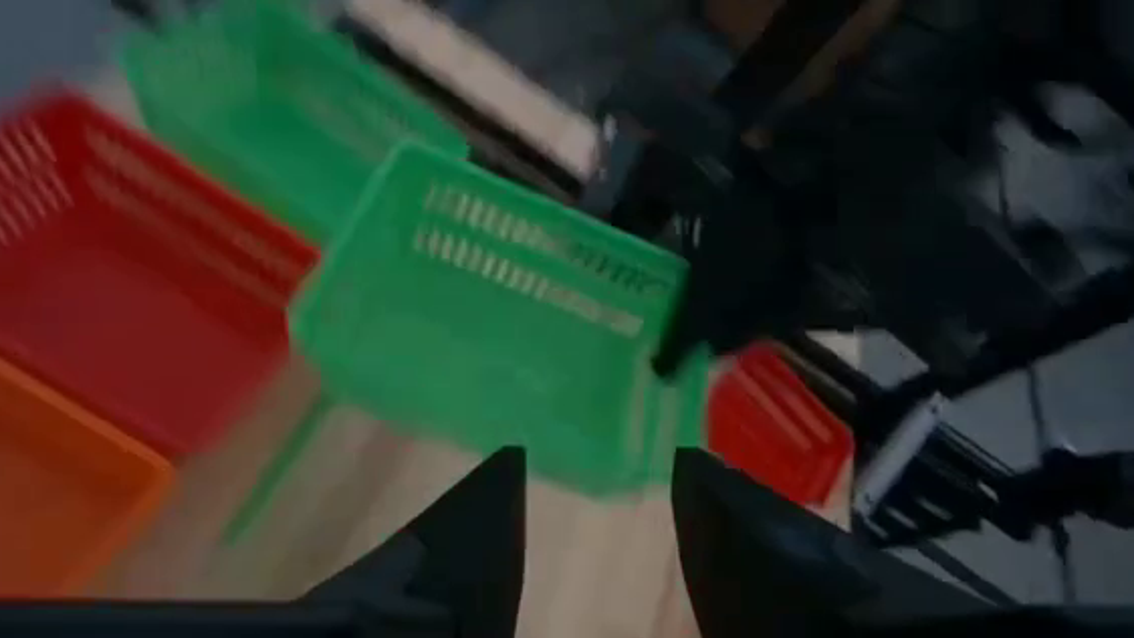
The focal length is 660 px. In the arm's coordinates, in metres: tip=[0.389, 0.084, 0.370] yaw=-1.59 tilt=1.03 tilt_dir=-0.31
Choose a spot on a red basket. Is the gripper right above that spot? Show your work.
Red basket: pixel (87, 255)
Where the gripper would land: below the picture
Gap right in the picture ~ -0.165 m
Gap up in the picture ~ 0.189 m
Picture right, in the arm's axes = (cos(yaw), sin(yaw)) = (cos(-1.59), sin(-1.59)) = (-0.019, -1.000)
Picture up, in the arm's axes = (-sin(yaw), cos(yaw)) = (1.000, -0.019)
Move = gap right * picture right + gap up * picture up = -0.165 * (-0.019, -1.000) + 0.189 * (1.000, -0.019) = (0.192, 0.161) m
Target = tip + move = (0.389, 0.084) + (0.192, 0.161) = (0.581, 0.245) m
Distance to move = sqrt(0.192**2 + 0.161**2) = 0.251 m
Lined up (within 0.02 m)? 0.251 >= 0.02, so no
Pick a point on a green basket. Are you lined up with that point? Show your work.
Green basket: pixel (261, 93)
Where the gripper would land: below the picture
Gap right in the picture ~ -0.117 m
Gap up in the picture ~ 0.326 m
Picture right, in the arm's axes = (cos(yaw), sin(yaw)) = (cos(-1.59), sin(-1.59)) = (-0.019, -1.000)
Picture up, in the arm's axes = (-sin(yaw), cos(yaw)) = (1.000, -0.019)
Move = gap right * picture right + gap up * picture up = -0.117 * (-0.019, -1.000) + 0.326 * (1.000, -0.019) = (0.328, 0.111) m
Target = tip + move = (0.389, 0.084) + (0.328, 0.111) = (0.717, 0.195) m
Distance to move = sqrt(0.328**2 + 0.111**2) = 0.346 m
Lined up (within 0.02 m)? 0.346 >= 0.02, so no
